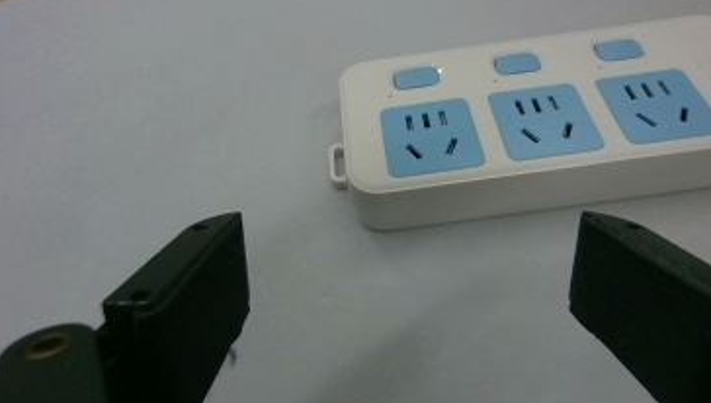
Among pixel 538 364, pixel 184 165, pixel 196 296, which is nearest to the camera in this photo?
pixel 196 296

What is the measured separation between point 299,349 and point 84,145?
0.158 meters

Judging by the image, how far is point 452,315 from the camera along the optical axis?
0.148 m

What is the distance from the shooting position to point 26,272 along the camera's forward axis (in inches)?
7.17

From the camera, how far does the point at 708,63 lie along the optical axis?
0.161 meters

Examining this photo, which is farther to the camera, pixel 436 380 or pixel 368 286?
pixel 368 286

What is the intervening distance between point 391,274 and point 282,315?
43mm

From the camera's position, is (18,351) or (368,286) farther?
(368,286)

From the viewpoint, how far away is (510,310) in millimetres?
147

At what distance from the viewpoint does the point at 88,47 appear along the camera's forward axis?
10.54 inches

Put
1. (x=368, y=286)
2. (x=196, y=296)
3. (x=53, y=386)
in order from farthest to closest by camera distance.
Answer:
(x=368, y=286)
(x=196, y=296)
(x=53, y=386)

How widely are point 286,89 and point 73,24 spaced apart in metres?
0.168

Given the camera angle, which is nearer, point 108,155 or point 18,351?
point 18,351

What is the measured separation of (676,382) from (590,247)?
29 millimetres

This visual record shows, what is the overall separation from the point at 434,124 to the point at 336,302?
0.249 feet

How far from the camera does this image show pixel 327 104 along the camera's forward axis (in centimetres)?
21.4

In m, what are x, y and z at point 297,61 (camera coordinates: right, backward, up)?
(-0.031, -0.236, 0.077)

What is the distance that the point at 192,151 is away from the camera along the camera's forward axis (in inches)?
8.21

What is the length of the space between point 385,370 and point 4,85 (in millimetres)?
272

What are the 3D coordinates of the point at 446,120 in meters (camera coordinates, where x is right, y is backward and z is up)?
(0.035, -0.160, 0.031)

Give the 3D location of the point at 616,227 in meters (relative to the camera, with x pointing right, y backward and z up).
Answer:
(0.053, -0.083, -0.005)

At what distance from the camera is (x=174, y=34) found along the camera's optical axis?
0.265m

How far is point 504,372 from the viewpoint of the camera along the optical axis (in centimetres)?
13.6
